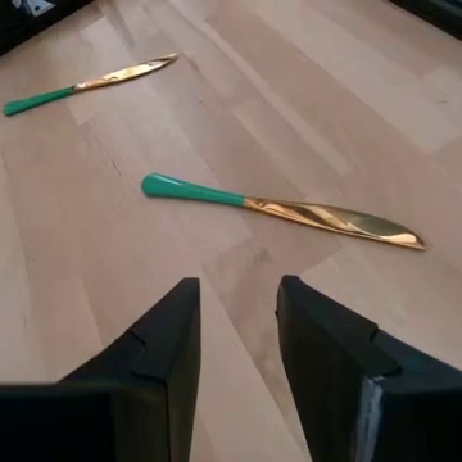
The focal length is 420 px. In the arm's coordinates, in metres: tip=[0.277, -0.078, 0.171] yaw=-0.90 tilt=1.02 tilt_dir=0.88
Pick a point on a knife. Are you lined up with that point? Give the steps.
Knife: pixel (284, 208)
Where the gripper would land if lowered straight down: (312, 428)
Offset right in the image ≈ 0.003 m
Offset up in the image ≈ 0.152 m
Image right, in the arm's axes = (cos(yaw), sin(yaw)) = (cos(-0.90), sin(-0.90)) = (0.622, -0.783)
Image up, in the arm's axes = (-sin(yaw), cos(yaw)) = (0.783, 0.622)
Move = offset right × image right + offset up × image up = 0.003 × (0.622, -0.783) + 0.152 × (0.783, 0.622) = (0.121, 0.092) m
Target = tip + move = (0.277, -0.078) + (0.121, 0.092) = (0.398, 0.014) m
Length of the move = √(0.121² + 0.092²) = 0.152 m
Lined up (within 0.02 m)? 0.152 ≥ 0.02, so no
